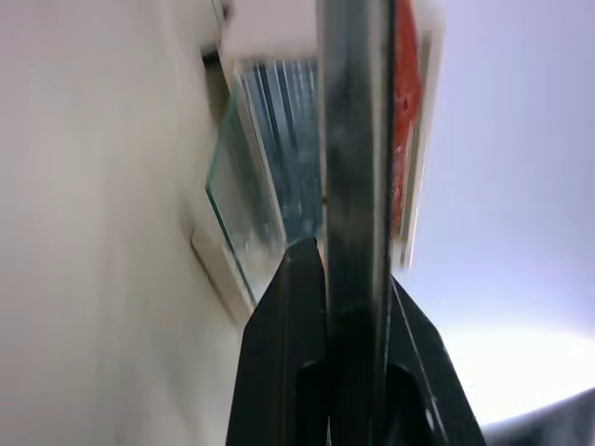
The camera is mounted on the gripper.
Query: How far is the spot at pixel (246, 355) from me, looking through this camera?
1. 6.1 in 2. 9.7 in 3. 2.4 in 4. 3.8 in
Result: 3
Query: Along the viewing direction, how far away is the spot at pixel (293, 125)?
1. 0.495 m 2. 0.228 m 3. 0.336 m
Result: 3
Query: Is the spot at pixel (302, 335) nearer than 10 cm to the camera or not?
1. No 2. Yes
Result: 2
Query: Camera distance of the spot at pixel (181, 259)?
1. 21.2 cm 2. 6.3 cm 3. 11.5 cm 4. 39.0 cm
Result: 1
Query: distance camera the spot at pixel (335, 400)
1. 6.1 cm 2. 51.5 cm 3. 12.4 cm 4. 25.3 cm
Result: 1
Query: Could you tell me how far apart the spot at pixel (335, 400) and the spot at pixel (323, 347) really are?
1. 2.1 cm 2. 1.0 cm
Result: 2
